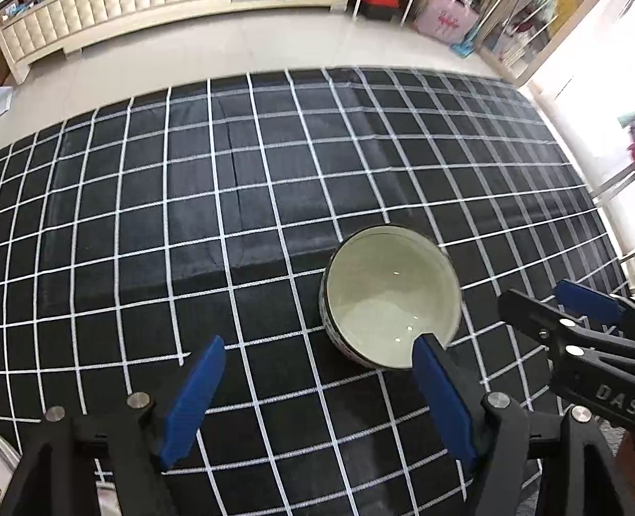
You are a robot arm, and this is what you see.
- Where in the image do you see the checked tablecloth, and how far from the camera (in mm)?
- x=220, y=227, 266 millimeters
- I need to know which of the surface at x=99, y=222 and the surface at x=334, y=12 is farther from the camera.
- The surface at x=334, y=12
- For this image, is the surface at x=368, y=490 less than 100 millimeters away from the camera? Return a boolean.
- False
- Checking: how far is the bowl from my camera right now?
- 230 millimeters
